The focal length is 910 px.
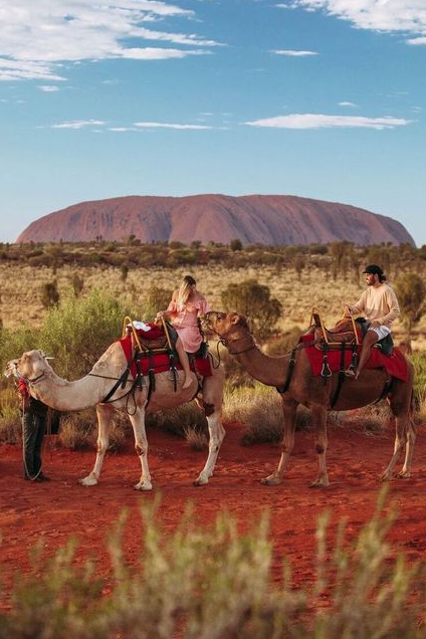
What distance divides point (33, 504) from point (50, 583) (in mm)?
5575

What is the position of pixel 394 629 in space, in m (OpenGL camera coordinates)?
(0.79, -1.35, -3.94)

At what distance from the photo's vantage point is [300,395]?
10260 millimetres

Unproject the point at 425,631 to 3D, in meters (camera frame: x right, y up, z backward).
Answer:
(0.94, -1.38, -4.00)

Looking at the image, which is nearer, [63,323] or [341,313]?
[63,323]

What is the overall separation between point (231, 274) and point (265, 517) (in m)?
60.4

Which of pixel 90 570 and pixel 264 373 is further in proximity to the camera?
pixel 264 373

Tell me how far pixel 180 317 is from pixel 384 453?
3986 millimetres

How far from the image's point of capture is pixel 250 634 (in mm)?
3839

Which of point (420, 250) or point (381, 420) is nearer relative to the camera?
point (381, 420)

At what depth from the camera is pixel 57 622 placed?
3835mm

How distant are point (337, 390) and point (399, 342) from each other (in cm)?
2116

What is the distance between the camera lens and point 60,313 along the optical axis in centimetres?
1503

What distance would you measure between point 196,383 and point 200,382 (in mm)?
178

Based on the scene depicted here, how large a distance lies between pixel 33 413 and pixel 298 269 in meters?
53.9

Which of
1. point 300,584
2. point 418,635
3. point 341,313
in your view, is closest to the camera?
point 418,635

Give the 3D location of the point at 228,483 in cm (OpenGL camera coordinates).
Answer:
(18, -192, -1055)

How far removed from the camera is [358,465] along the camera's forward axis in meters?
11.8

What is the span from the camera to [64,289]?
149 feet

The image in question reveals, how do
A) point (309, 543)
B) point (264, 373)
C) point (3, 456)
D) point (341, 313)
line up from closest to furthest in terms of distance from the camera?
point (309, 543) → point (264, 373) → point (3, 456) → point (341, 313)

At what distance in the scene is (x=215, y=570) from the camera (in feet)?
13.8

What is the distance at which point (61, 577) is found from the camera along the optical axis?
4.00 metres

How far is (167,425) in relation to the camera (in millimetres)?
13558
